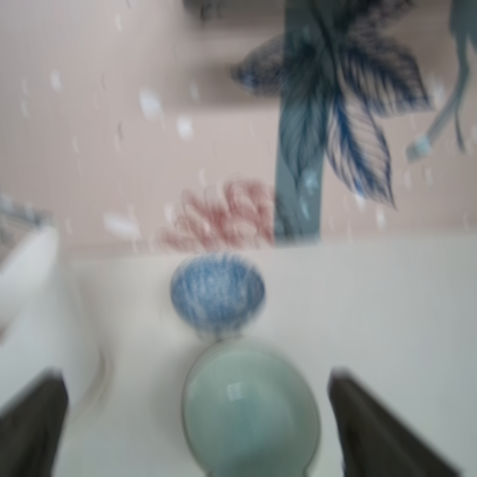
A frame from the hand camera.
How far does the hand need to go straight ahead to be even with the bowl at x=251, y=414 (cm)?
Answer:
10
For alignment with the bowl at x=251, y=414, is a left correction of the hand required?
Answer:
no
